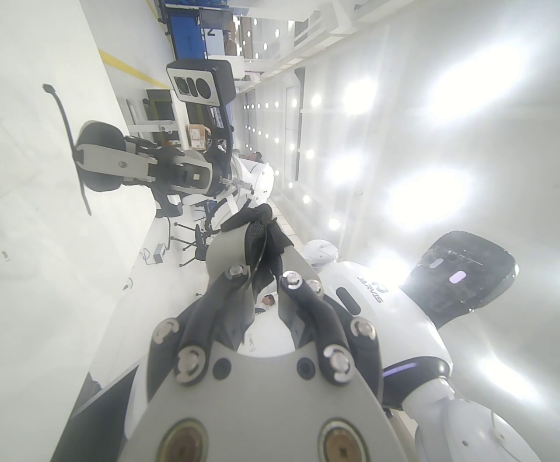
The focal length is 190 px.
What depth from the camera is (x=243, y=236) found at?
12.8 centimetres

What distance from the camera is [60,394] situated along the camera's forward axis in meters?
0.244

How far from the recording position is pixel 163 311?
6.942 feet

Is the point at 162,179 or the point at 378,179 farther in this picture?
the point at 378,179

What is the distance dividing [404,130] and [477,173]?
1021 millimetres

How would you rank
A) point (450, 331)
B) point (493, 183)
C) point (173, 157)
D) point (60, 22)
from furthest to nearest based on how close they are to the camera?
point (450, 331), point (493, 183), point (60, 22), point (173, 157)

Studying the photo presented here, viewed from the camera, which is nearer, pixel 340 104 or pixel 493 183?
pixel 493 183

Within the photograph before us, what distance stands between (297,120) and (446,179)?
185.70 inches

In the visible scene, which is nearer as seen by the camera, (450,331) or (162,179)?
(162,179)

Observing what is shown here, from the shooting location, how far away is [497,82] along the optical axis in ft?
5.189

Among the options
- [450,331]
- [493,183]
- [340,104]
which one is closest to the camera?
[493,183]

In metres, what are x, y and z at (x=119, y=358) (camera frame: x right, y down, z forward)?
(-1.017, 0.872, 1.322)

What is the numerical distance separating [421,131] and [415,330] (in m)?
2.914

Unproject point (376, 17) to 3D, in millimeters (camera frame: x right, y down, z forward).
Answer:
(1395, -2750, 2530)

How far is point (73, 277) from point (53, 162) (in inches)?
7.03

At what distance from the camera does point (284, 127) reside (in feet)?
21.473

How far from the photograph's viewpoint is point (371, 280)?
17.21 inches

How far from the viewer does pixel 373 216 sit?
3.522m

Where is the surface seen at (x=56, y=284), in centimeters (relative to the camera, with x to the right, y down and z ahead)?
(-29.3, 7.5, 26.8)

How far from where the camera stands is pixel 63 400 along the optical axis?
0.805 feet

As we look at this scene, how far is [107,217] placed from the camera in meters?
0.413

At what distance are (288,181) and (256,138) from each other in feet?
7.437

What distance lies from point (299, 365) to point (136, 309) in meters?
2.047
